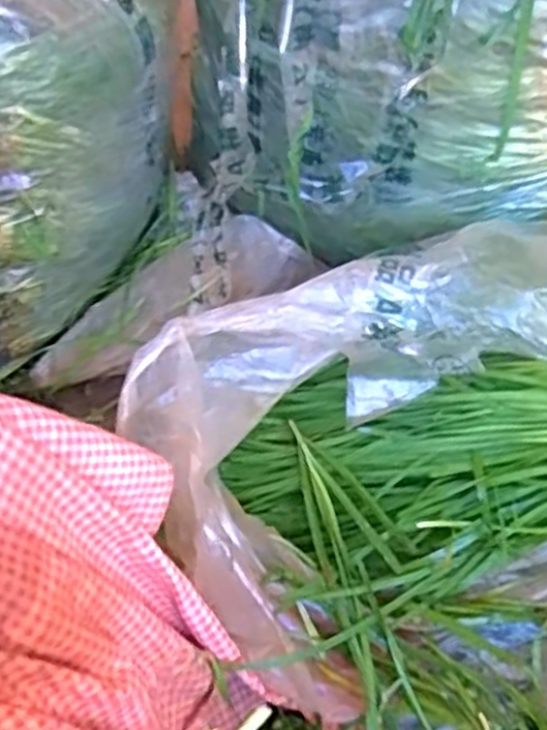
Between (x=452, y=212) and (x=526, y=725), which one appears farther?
(x=452, y=212)

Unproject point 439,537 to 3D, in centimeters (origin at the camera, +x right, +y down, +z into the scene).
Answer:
(15.2, 15.9, 68.7)

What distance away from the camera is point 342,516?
0.746 metres

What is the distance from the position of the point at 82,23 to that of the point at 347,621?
1.962 feet

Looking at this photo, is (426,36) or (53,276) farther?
(53,276)

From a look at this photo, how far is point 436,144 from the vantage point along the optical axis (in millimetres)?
812

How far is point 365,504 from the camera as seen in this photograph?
72.7cm

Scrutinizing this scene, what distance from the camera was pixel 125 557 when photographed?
547 millimetres

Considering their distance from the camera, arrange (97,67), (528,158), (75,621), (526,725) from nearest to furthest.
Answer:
(75,621) → (526,725) → (97,67) → (528,158)

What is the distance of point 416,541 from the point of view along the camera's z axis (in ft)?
2.280

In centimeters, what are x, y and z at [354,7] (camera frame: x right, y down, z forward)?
(8.0, -34.7, 74.3)

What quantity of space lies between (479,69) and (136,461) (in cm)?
50.1

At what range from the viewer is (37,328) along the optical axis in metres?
0.872

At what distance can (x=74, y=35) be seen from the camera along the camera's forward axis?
0.704 metres

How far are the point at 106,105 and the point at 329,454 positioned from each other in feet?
1.376

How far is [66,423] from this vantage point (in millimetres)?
526

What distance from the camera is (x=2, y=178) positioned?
0.728 metres

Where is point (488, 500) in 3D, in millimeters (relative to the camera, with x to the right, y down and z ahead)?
(197, 124, 687)

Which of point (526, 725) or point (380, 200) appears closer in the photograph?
point (526, 725)

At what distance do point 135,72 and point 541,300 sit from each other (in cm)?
48.4

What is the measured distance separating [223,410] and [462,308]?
0.243 metres

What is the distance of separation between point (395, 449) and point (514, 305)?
179 mm

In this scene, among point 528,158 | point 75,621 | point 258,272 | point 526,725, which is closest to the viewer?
point 75,621
